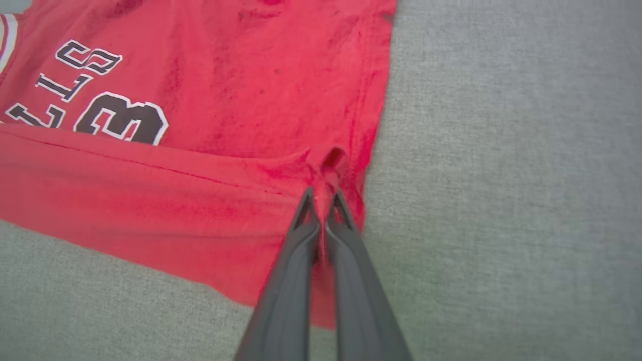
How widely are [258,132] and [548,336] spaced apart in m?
0.189

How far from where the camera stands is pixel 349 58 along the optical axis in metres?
0.165

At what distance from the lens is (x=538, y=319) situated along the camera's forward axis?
0.370ft

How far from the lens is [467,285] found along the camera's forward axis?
0.395 feet

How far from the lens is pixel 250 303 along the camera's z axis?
129 millimetres

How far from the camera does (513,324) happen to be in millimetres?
114

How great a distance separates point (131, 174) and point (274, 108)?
3.90 inches

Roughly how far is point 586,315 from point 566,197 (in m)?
0.059

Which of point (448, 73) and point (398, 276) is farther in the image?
point (448, 73)

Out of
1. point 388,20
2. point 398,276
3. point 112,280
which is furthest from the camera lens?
point 388,20

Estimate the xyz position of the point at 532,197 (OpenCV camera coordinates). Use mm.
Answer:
(115, 11, 128)

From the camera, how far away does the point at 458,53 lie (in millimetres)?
163

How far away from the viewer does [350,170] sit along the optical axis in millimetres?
133

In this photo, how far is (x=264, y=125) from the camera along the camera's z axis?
15.9 centimetres

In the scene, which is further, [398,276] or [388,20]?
[388,20]

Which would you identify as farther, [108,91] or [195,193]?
[108,91]

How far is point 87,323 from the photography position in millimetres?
142

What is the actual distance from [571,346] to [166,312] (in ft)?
0.691

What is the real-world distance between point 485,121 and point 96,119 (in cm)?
26.7

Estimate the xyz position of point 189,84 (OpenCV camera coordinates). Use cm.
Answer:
(-9.3, -6.8, 17.4)

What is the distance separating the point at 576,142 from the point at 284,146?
0.172 meters

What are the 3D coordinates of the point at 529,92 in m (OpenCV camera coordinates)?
(0.132, -0.054, 0.148)

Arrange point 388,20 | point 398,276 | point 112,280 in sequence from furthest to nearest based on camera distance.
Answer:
point 388,20
point 112,280
point 398,276
